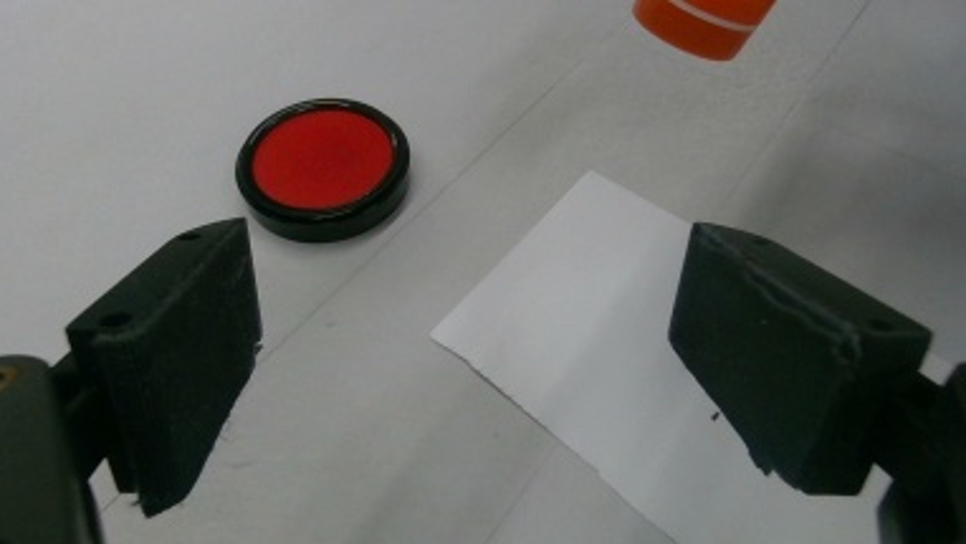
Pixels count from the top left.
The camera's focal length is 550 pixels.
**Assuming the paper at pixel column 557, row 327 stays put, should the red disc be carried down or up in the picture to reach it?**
down

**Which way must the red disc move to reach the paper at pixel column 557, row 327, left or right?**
right

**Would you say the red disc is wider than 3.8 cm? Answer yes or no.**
yes

